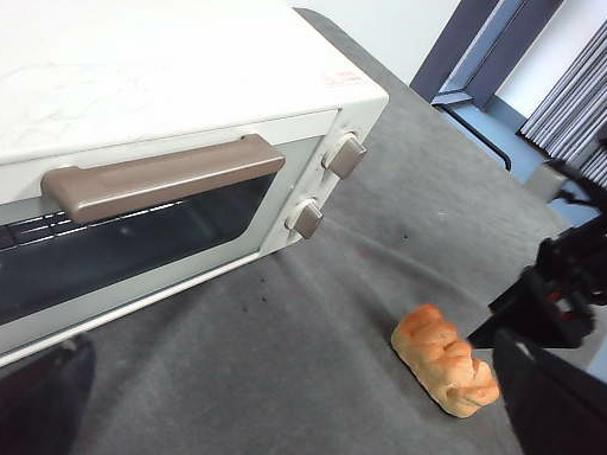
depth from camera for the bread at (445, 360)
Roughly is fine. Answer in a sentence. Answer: Relative to the camera, the bread at (445, 360) sits at a depth of 0.48 m.
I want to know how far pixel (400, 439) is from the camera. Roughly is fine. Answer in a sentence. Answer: The camera sees pixel (400, 439) at a depth of 0.46 m.
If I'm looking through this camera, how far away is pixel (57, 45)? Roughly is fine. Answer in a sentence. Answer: Relative to the camera, pixel (57, 45) sits at a depth of 0.28 m.
